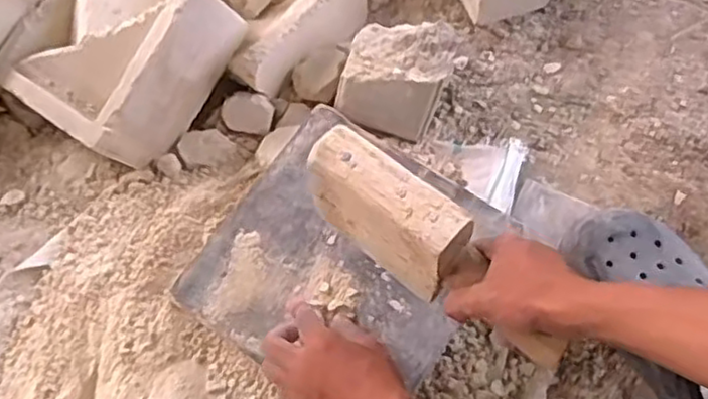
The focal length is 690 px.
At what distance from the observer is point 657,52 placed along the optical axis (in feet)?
2.572

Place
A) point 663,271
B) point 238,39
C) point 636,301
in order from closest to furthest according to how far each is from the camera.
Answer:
point 636,301, point 663,271, point 238,39

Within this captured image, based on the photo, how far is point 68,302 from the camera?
0.674 meters

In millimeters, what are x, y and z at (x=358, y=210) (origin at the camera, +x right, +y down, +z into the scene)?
(4, 9, 575)

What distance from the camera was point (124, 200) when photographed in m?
0.744

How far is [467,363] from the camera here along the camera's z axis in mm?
649

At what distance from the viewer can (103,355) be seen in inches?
25.52

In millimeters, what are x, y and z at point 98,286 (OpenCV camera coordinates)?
(-244, 84, 682)

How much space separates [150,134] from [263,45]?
152 millimetres

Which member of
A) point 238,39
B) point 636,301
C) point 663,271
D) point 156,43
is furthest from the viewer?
point 238,39

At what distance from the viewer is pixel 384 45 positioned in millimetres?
727

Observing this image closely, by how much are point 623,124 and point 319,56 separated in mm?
349

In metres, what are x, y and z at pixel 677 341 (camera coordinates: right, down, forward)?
(0.194, 0.085, 0.400)

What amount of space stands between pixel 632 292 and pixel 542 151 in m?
0.341

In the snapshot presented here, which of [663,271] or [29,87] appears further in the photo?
[29,87]

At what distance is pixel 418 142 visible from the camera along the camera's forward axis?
2.515 ft

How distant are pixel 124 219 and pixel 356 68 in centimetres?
28.4

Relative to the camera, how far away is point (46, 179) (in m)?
0.786

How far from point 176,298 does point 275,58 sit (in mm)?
271

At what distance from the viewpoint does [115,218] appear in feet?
2.409

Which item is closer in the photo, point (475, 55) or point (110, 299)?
point (110, 299)

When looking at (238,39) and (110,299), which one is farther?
(238,39)

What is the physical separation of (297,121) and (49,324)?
12.51 inches
